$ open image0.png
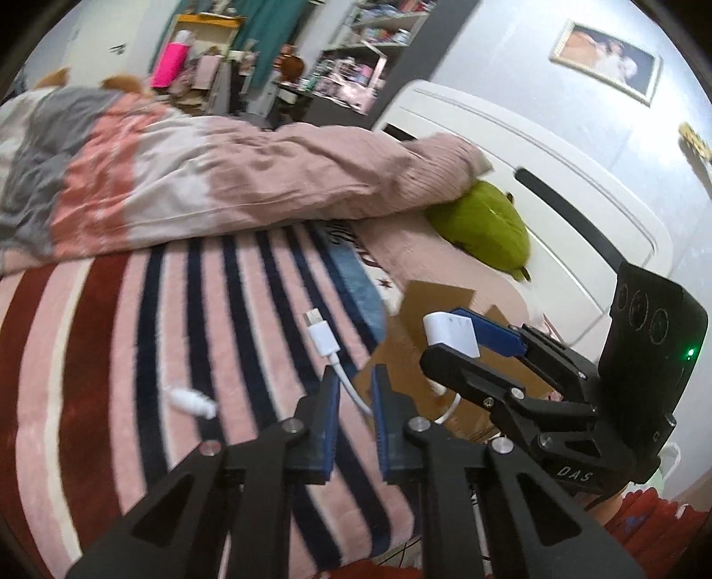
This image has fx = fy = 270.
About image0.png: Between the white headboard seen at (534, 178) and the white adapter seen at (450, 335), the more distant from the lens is the white headboard.
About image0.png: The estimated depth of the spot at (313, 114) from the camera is 1.176 m.
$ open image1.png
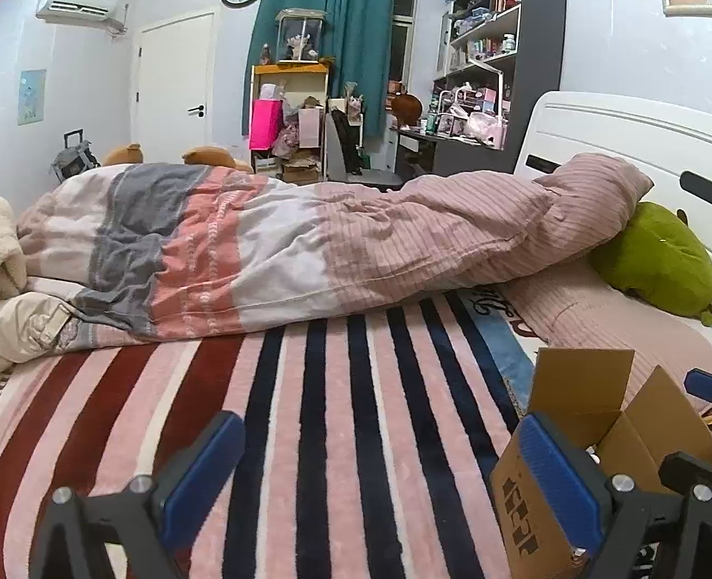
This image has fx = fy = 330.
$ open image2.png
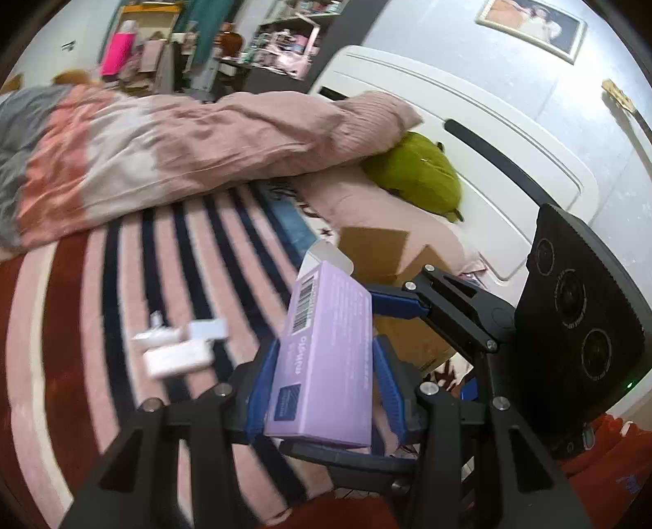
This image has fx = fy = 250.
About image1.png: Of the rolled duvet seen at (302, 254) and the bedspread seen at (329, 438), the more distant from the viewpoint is the rolled duvet.
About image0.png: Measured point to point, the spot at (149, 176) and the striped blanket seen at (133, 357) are 0.303 m apart.
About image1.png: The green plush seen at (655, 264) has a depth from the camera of 0.472 m.
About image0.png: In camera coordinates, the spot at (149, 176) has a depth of 0.328 m.
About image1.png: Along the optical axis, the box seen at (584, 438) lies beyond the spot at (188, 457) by 0.200 m.
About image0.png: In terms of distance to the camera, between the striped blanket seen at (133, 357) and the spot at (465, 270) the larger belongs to the spot at (465, 270).
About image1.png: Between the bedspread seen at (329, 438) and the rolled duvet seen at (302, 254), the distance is 0.308 m.
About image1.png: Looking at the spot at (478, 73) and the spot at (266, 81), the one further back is the spot at (266, 81).
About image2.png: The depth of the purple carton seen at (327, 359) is 0.093 m.
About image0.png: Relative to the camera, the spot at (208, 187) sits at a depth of 0.399 m.
